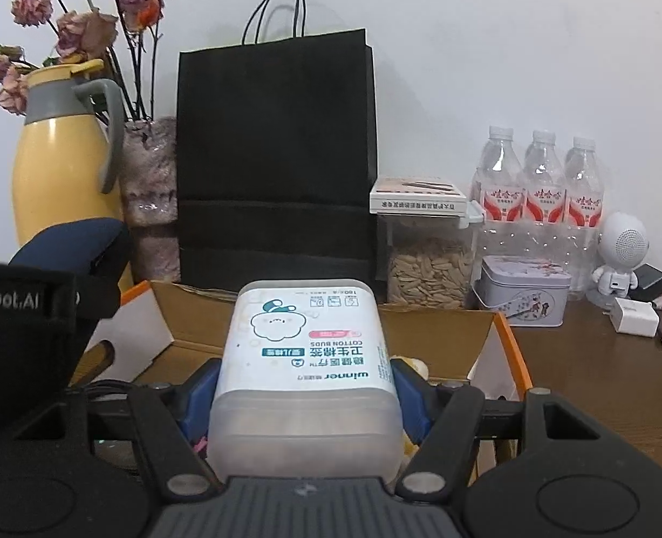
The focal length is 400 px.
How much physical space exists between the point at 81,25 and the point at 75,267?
1.292ft

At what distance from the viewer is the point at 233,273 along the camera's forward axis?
1.684ft

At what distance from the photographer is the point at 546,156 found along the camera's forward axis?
0.47 metres

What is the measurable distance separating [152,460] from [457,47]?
0.57m

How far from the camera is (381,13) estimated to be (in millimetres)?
475

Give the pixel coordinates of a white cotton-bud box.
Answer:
[307, 340]

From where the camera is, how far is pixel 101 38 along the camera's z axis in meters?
0.37

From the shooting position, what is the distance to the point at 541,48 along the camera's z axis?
1.461 ft

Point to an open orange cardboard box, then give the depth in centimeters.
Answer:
(504, 334), 27.5 centimeters

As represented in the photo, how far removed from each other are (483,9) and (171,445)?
596mm

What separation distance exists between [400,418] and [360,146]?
365 millimetres

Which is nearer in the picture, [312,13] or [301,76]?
[301,76]

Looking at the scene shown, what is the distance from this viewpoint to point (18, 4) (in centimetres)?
35.5

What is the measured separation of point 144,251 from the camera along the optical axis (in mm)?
530

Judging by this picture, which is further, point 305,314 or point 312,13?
point 312,13

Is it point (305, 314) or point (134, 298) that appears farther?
point (134, 298)

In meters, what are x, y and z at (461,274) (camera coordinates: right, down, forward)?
(0.151, 0.006, 0.451)

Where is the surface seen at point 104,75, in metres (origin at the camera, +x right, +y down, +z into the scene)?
(-0.279, -0.242, 0.402)

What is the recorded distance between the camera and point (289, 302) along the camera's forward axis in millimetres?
147
